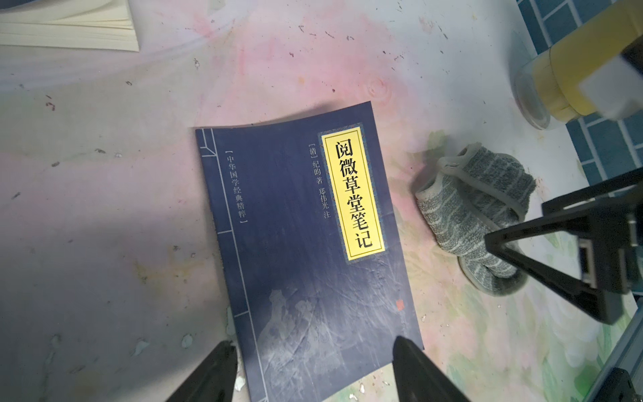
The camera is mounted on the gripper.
### Need depth of the blue book located at (295, 244) from the camera.
15.7 cm

### Measure the blue book located at (295, 244) to point (508, 179), straight line.
20.4 cm

### From the camera's point of view, how much farther is point (299, 41) than point (52, 145)?
8.0 cm

### How far apart are point (425, 242) and point (365, 234) in real space, point to point?
8.8 cm

### What's the as-the-crow-flies distance from point (95, 138) to point (52, 145)?
1.9 cm

### Point (299, 41) from point (326, 46), distance?
2.8 cm

